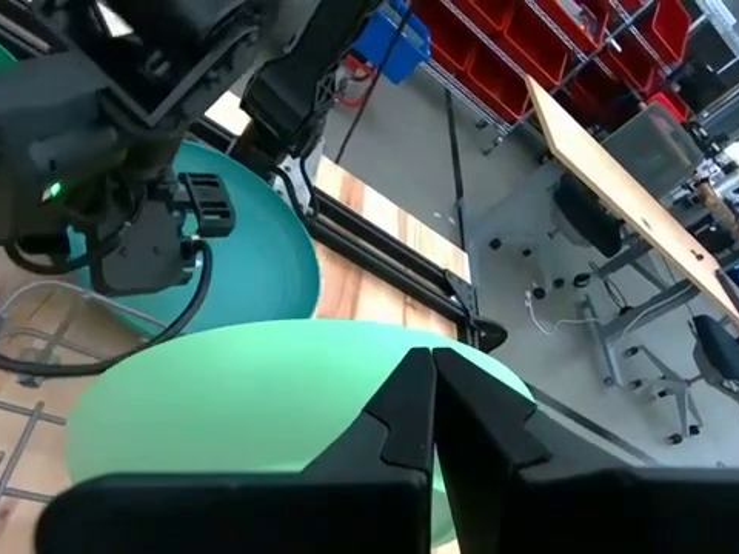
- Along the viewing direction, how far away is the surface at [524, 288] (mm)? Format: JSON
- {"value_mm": 2941}
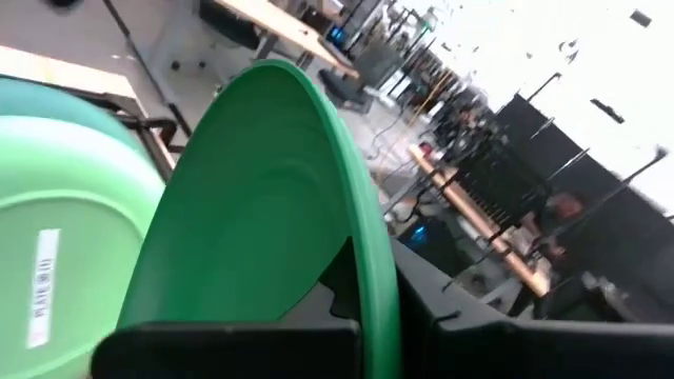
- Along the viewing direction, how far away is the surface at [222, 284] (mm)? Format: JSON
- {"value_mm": 189}
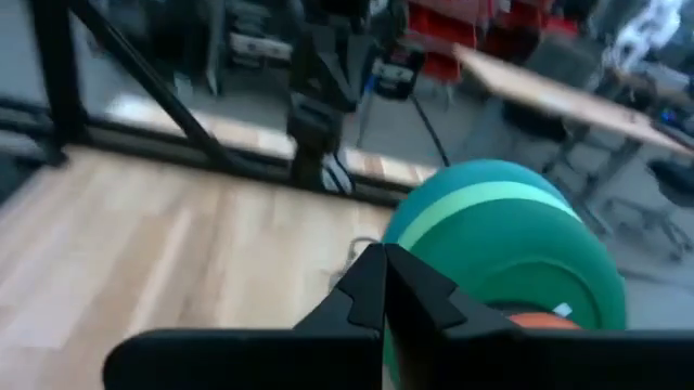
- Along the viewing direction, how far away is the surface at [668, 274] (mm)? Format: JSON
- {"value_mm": 2546}
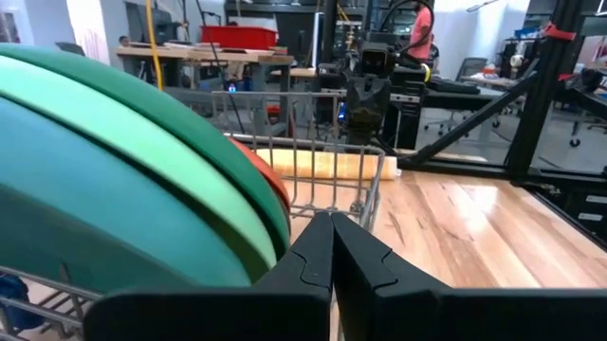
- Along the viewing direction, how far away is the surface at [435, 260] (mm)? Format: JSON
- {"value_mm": 404}
